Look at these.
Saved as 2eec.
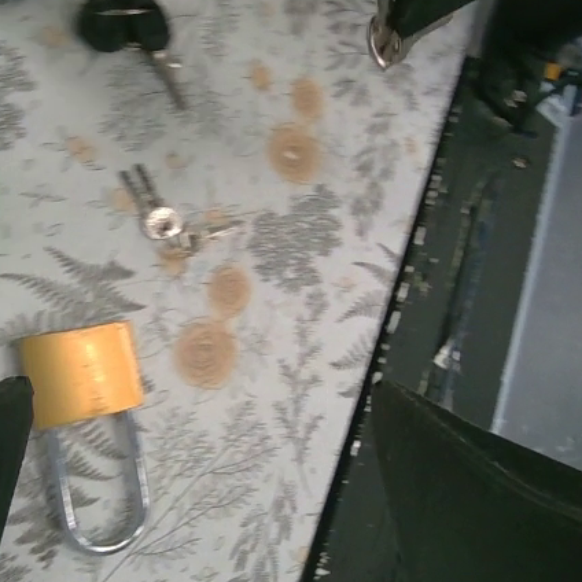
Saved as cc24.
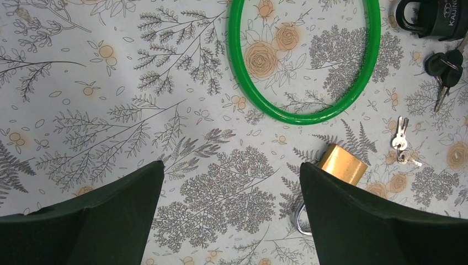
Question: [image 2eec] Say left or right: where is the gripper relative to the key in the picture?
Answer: right

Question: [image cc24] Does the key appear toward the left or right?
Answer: right

